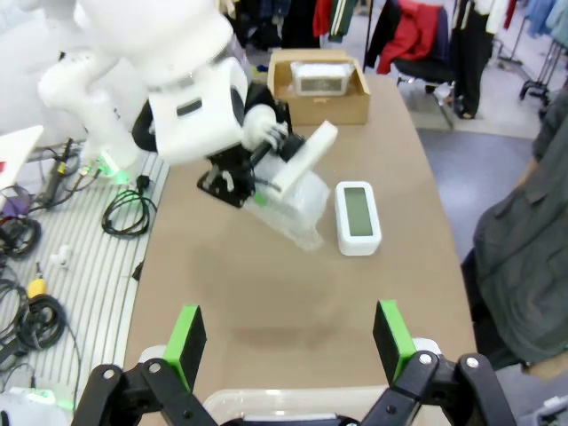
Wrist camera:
**Question:** What depth does the camera see the point at (x=277, y=242) at? (in cm) Number only.
**Answer:** 59.3

**Question:** What depth does the camera see the point at (x=508, y=328) at? (in cm) Number only.
**Answer:** 53.2

**Question:** What depth does the camera see the point at (x=329, y=98) at? (in cm) Number only.
**Answer:** 71.4

